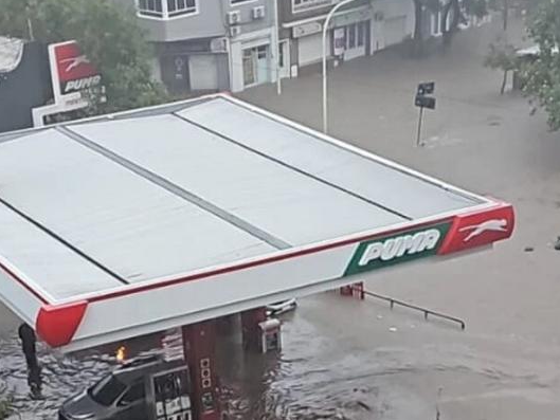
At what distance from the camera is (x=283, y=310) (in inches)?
880

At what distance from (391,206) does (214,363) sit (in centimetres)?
402

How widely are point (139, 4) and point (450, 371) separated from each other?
25.4m

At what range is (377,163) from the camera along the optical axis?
64.9 ft

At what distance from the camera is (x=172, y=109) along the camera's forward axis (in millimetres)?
24621

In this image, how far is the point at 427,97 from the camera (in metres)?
33.3

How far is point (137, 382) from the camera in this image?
1767 cm

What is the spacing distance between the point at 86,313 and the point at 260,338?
7.17 meters

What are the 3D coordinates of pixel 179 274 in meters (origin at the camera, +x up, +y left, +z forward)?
(-0.93, 1.44, 14.60)

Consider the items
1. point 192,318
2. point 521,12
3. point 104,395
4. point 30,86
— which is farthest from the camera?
point 521,12

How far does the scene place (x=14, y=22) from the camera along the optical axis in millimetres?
32469

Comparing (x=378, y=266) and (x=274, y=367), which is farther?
(x=274, y=367)

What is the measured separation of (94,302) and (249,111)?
10.6 m

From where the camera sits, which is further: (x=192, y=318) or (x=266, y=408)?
(x=266, y=408)

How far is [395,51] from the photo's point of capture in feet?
160

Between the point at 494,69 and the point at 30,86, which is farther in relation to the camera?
the point at 494,69

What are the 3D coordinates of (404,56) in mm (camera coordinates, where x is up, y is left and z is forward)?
(7111, -5782, 47404)

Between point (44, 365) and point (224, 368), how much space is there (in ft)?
12.0

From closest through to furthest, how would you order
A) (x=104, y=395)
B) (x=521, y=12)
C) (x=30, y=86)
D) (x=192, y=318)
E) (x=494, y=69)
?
(x=192, y=318)
(x=104, y=395)
(x=30, y=86)
(x=494, y=69)
(x=521, y=12)

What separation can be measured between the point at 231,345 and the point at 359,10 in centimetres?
2874

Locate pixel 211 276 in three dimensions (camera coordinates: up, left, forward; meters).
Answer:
(-0.96, 0.99, 14.65)

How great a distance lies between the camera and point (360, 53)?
156 feet

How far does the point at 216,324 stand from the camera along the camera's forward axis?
21.2 metres
